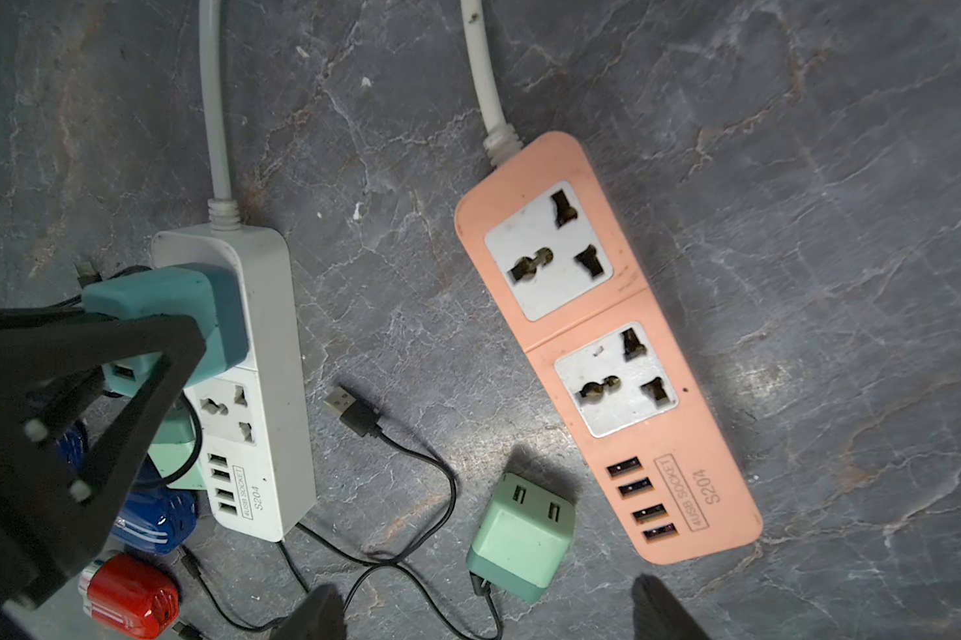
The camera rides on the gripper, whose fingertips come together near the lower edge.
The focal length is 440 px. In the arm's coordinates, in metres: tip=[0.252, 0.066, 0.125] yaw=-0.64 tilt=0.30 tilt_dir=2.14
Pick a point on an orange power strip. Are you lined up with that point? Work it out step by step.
Orange power strip: pixel (540, 231)
Where the gripper would land: (558, 397)
Offset right in the image ≈ -0.005 m
Offset up in the image ≈ 0.071 m
Image right, in the arm's axes = (cos(yaw), sin(yaw)) = (cos(-0.64), sin(-0.64)) = (0.802, -0.597)
Image up, in the arm's axes = (-sin(yaw), cos(yaw)) = (0.597, 0.802)
Move = offset right × image right + offset up × image up = -0.005 × (0.802, -0.597) + 0.071 × (0.597, 0.802) = (0.038, 0.060) m
Target = tip + move = (0.252, 0.066) + (0.038, 0.060) = (0.290, 0.126) m
Distance to move = √(0.038² + 0.060²) = 0.071 m
Lined up (within 0.02 m)? 0.071 ≥ 0.02, so no
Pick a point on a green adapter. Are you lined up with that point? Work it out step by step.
Green adapter: pixel (522, 541)
Where the gripper would land: (558, 397)
Offset right in the image ≈ -0.009 m
Offset up in the image ≈ -0.060 m
Image right, in the arm's axes = (cos(yaw), sin(yaw)) = (cos(-0.64), sin(-0.64)) = (0.802, -0.597)
Image up, in the arm's axes = (-sin(yaw), cos(yaw)) = (0.597, 0.802)
Move = offset right × image right + offset up × image up = -0.009 × (0.802, -0.597) + (-0.060) × (0.597, 0.802) = (-0.043, -0.043) m
Target = tip + move = (0.252, 0.066) + (-0.043, -0.043) = (0.209, 0.023) m
Distance to move = √((-0.043)² + (-0.043)²) = 0.061 m
Lined up (within 0.02 m)? 0.061 ≥ 0.02, so no
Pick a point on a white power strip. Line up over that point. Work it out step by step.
White power strip: pixel (253, 413)
Where the gripper would land: (558, 397)
Offset right in the image ≈ -0.149 m
Offset up in the image ≈ -0.016 m
Image right, in the arm's axes = (cos(yaw), sin(yaw)) = (cos(-0.64), sin(-0.64)) = (0.802, -0.597)
Image up, in the arm's axes = (-sin(yaw), cos(yaw)) = (0.597, 0.802)
Move = offset right × image right + offset up × image up = -0.149 × (0.802, -0.597) + (-0.016) × (0.597, 0.802) = (-0.129, 0.076) m
Target = tip + move = (0.252, 0.066) + (-0.129, 0.076) = (0.123, 0.142) m
Distance to move = √((-0.129)² + 0.076²) = 0.150 m
Lined up to begin with (within 0.02 m)? 0.150 ≥ 0.02, so no
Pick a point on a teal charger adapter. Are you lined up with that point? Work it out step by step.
Teal charger adapter: pixel (196, 289)
Where the gripper would land: (558, 397)
Offset right in the image ≈ -0.142 m
Offset up in the image ≈ 0.047 m
Image right, in the arm's axes = (cos(yaw), sin(yaw)) = (cos(-0.64), sin(-0.64)) = (0.802, -0.597)
Image up, in the arm's axes = (-sin(yaw), cos(yaw)) = (0.597, 0.802)
Move = offset right × image right + offset up × image up = -0.142 × (0.802, -0.597) + 0.047 × (0.597, 0.802) = (-0.086, 0.122) m
Target = tip + move = (0.252, 0.066) + (-0.086, 0.122) = (0.166, 0.188) m
Distance to move = √((-0.086)² + 0.122²) = 0.149 m
Lined up (within 0.02 m)? 0.149 ≥ 0.02, so no
